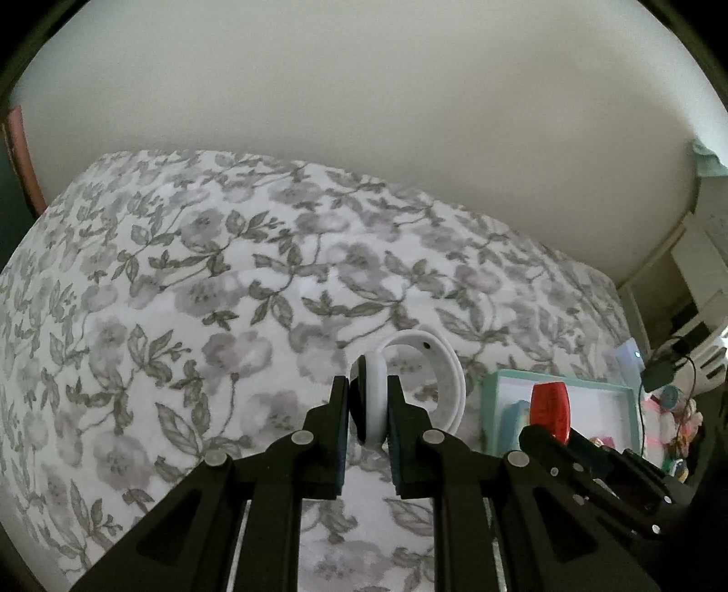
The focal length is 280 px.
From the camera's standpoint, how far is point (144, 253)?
0.861 feet

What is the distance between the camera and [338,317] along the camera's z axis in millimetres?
268

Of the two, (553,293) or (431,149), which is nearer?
(553,293)

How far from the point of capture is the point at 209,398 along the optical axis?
0.203m

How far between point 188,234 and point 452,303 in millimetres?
326

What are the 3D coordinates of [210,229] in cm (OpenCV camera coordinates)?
(-18.9, -10.3, 29.9)

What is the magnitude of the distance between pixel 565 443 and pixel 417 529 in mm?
138

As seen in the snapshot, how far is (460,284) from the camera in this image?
31.1 centimetres

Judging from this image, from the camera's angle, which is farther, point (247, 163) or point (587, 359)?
point (247, 163)

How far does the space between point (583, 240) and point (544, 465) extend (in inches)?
21.24

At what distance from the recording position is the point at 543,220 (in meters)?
0.431

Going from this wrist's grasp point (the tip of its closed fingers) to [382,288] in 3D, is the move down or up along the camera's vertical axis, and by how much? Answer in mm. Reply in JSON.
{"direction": "up", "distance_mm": 60}

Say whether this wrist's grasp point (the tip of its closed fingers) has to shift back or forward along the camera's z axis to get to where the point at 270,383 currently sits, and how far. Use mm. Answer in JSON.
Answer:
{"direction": "forward", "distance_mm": 92}

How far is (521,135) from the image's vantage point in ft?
1.064

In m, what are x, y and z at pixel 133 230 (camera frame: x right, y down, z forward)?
(-0.317, -0.114, 0.277)

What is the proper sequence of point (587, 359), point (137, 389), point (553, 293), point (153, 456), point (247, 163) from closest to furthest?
1. point (153, 456)
2. point (137, 389)
3. point (587, 359)
4. point (553, 293)
5. point (247, 163)

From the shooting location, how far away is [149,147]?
397 millimetres

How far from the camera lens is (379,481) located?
19.6 centimetres

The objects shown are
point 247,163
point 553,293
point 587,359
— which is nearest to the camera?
point 587,359

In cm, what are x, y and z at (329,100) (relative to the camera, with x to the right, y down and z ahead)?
(-5.3, -33.2, 34.3)

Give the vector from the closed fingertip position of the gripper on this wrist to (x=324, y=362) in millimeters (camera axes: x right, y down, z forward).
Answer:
(-33, 8, 111)

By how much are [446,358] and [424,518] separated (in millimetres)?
162

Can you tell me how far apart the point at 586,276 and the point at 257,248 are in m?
0.562

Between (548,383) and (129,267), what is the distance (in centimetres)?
42.0

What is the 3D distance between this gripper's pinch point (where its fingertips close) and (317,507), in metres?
0.129

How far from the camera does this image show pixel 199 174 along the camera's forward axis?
35.6 centimetres

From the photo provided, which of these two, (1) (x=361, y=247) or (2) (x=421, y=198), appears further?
(2) (x=421, y=198)
